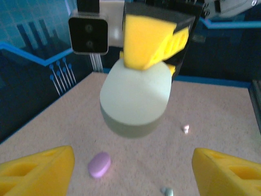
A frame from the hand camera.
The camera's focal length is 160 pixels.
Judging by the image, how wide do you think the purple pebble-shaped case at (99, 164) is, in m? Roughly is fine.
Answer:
I'd put it at 0.06 m.
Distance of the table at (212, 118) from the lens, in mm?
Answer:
The table at (212, 118) sits about 477 mm away.
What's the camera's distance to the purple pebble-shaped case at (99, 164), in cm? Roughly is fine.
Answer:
It's 36 cm away.
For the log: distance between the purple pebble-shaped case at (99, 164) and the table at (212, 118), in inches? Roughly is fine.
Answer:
Looks like 14 in.
